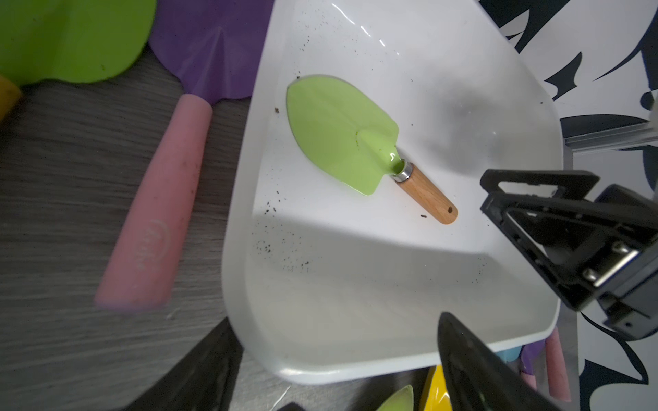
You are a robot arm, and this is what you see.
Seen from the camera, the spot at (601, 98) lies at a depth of 16.9 in.
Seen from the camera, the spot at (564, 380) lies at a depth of 14.4 in.
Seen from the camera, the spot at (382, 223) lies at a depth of 8.2 in.
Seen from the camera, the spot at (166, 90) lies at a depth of 5.2 in.
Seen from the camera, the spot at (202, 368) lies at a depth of 2.7 in.
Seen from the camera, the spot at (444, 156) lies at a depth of 10.1 in.
